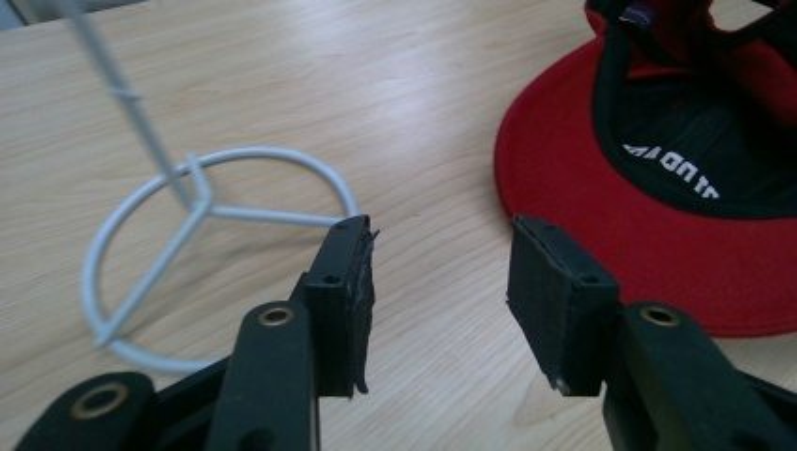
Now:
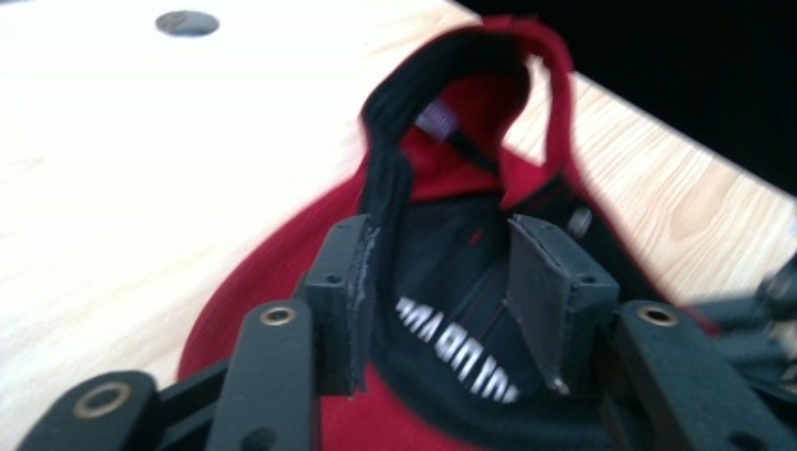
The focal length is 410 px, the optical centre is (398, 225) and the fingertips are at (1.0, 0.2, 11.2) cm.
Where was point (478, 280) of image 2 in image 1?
[689, 125]
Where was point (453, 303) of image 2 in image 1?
[669, 140]
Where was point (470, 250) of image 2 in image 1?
[675, 111]
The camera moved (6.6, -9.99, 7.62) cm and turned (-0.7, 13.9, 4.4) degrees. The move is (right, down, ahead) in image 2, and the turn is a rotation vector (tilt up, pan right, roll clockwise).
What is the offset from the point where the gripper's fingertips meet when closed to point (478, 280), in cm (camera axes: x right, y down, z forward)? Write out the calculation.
Same point in image 1: (689, 125)
Lens distortion: small
Without the rotation = (689, 125) rotated by (0.7, -13.9, -4.4) degrees = (553, 116)
Shift in y = 116 - 280 = -164 px
Pixels from centre = 116 - 225 = -109 px
Depth = (focal length · move down - pixels from centre · move ahead) / shift = (410 · (-9.99) - (-109) · 7.62) / (-164) = (-4095.9 - (-830.58)) / (-164) = -3265.32 / (-164) = 19.9 cm
Right of the camera = (x - centre x) · depth / focal length = (478 - 398) · 19.9 / 410 = 3.9 cm
Down from the camera = (y - centre y) · depth / focal length = (280 - 225) · 19.9 / 410 = 2.7 cm
From the fingertips = (right, down, depth) - fingertips = (3.9, 2.7, 19.9) - (1.0, 0.2, 11.2) = (2.9, 2.5, 8.7) cm
Between the fingers? no
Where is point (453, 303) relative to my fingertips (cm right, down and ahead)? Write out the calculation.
Same point in image 1: (669, 140)
Lens distortion: small
Without the rotation = (669, 140) rotated by (0.7, -13.9, -4.4) degrees = (538, 130)
Shift in y = 130 - 303 = -173 px
Pixels from centre = 130 - 225 = -95 px
Depth = (focal length · move down - pixels from centre · move ahead) / shift = (410 · (-9.99) - (-95) · 7.62) / (-173) = (-4095.9 - (-723.9)) / (-173) = -3372 / (-173) = 19.5 cm
Right of the camera = (x - centre x) · depth / focal length = (453 - 398) · 19.5 / 410 = 2.6 cm
Down from the camera = (y - centre y) · depth / focal length = (303 - 225) · 19.5 / 410 = 3.7 cm
From the fingertips = (right, down, depth) - fingertips = (2.6, 3.7, 19.5) - (1.0, 0.2, 11.2) = (1.6, 3.5, 8.3) cm
Between the fingers? no
